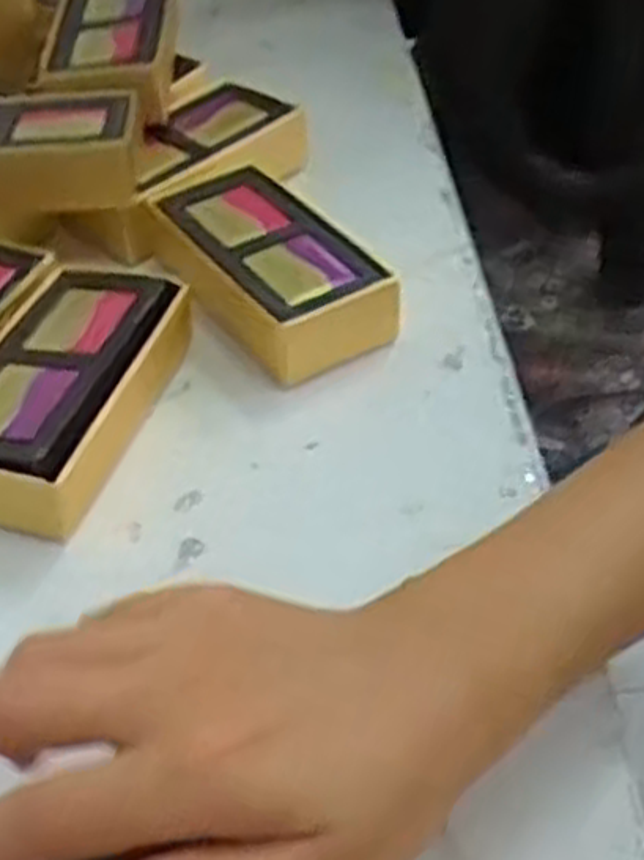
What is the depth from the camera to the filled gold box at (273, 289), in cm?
48.4
